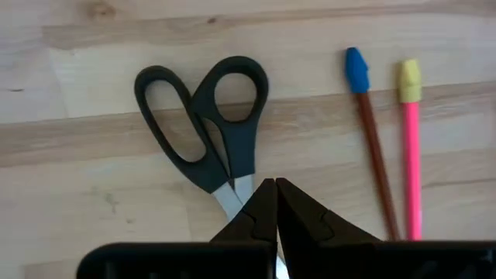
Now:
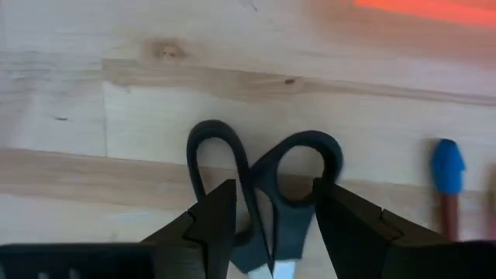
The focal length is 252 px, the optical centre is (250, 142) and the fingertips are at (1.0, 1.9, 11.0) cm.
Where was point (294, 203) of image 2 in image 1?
[236, 123]
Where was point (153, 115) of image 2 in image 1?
[100, 71]
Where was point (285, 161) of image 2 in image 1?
[223, 91]
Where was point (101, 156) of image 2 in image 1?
[63, 119]
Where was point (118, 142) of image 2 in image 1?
[75, 103]
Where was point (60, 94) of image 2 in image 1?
[8, 67]
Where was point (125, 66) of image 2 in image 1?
[64, 30]
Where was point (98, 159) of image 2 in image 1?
[61, 121]
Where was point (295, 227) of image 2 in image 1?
[243, 145]
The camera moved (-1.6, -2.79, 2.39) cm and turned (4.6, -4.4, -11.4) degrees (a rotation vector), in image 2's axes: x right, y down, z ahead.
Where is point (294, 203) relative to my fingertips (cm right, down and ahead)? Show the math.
In image 1: (236, 123)
Lens distortion: small
Corrected for the turn = (236, 123) rotated by (-4.6, 4.4, 11.4) degrees = (257, 143)
Parallax in y = 143 - 203 = -60 px
Pixels from centre = 143 - 142 = 1 px
Depth = (focal length * move down - pixels from centre * move ahead) / parallax = (252 * (-2.79) - 1 * 2.39) / (-60) = (-703.08 - 2.39) / (-60) = -705.47 / (-60) = 11.8 cm
Right of the camera = (x - centre x) * depth / focal length = (294 - 250) * 11.8 / 252 = 2.1 cm
Down from the camera = (y - centre y) * depth / focal length = (203 - 142) * 11.8 / 252 = 2.9 cm
Offset = (right, down, depth) - fingertips = (2.1, 2.9, 11.8) - (1.0, 1.9, 11.0) = (1.1, 1.0, 0.8) cm
Would the fingertips close on that exact spot? maybe
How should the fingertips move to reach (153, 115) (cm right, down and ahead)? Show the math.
In image 1: (100, 71)
Lens distortion: small
Corrected for the turn = (100, 71) rotated by (-4.6, 4.4, 11.4) degrees = (142, 70)
Parallax in y = 70 - 115 = -45 px
Pixels from centre = 70 - 142 = -72 px
Depth = (focal length * move down - pixels from centre * move ahead) / parallax = (252 * (-2.79) - (-72) * 2.39) / (-45) = (-703.08 - (-172.08)) / (-45) = -531 / (-45) = 11.8 cm
Right of the camera = (x - centre x) * depth / focal length = (153 - 250) * 11.8 / 252 = -4.5 cm
Down from the camera = (y - centre y) * depth / focal length = (115 - 142) * 11.8 / 252 = -1.3 cm
Offset = (right, down, depth) - fingertips = (-4.5, -1.3, 11.8) - (1.0, 1.9, 11.0) = (-5.5, -3.2, 0.8) cm
Would the fingertips close on that exact spot? no
